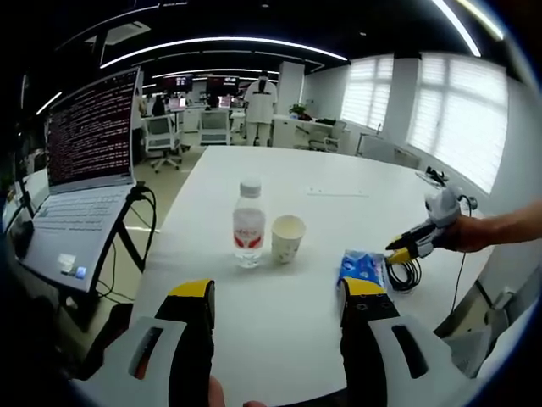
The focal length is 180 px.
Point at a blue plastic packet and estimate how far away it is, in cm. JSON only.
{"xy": [366, 266], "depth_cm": 32.4}
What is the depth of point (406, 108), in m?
2.269
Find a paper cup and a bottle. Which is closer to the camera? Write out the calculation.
Paper cup: pixel (289, 228), depth ≈ 34.0 cm
Bottle: pixel (249, 216), depth ≈ 27.8 cm
Compare the depths: 27.8 < 34.0
Closer: bottle
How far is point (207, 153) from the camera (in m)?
0.924
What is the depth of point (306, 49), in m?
3.702
